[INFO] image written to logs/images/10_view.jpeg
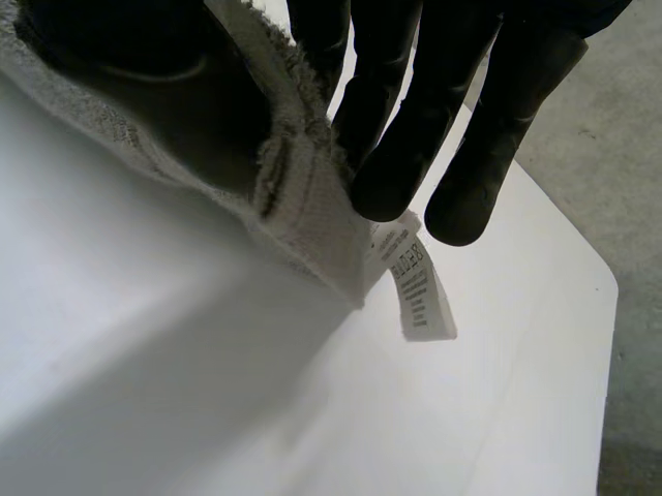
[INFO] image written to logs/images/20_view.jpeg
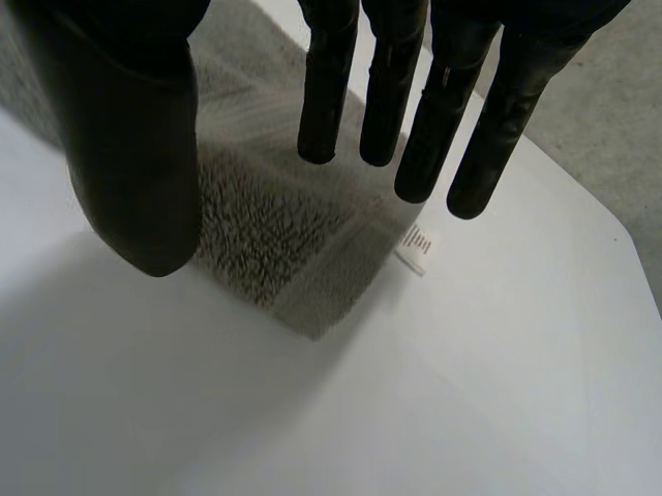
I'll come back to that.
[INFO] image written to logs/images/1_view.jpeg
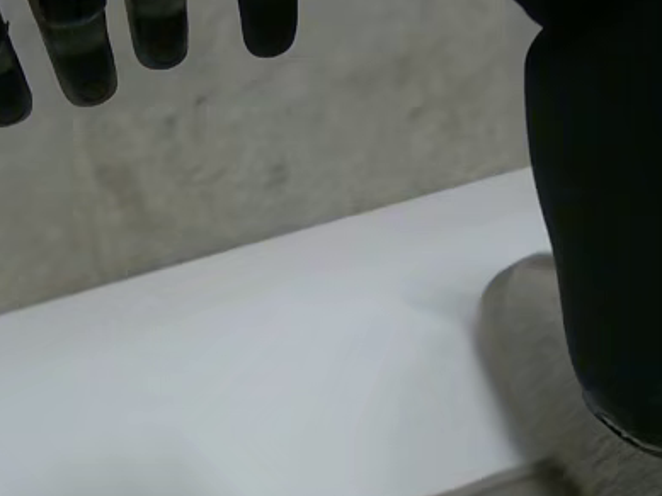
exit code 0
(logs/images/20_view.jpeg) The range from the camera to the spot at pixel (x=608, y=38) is 516 mm.
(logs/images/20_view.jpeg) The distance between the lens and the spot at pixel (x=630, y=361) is 307 mm.
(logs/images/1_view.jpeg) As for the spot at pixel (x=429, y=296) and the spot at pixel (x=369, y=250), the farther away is the spot at pixel (x=369, y=250).
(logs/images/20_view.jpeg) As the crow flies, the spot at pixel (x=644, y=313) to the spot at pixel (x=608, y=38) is 356 mm.
